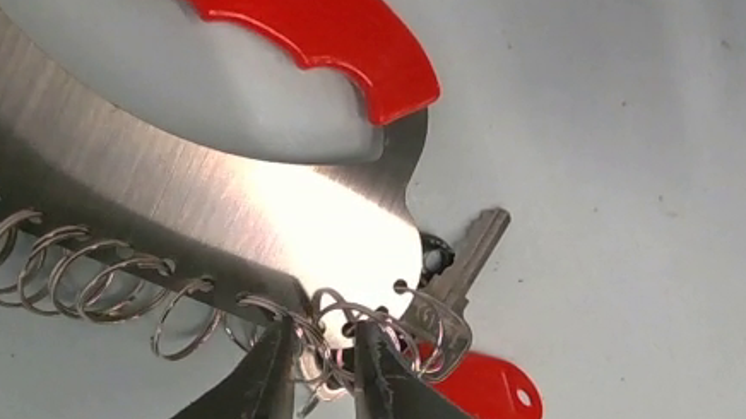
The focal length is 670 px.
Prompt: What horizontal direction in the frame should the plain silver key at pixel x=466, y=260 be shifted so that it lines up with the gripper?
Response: left

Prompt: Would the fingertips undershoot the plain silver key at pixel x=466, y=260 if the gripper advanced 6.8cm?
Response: nope

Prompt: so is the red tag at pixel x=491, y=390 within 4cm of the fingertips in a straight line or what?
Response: nope

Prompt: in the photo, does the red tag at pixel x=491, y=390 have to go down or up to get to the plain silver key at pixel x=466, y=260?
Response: up

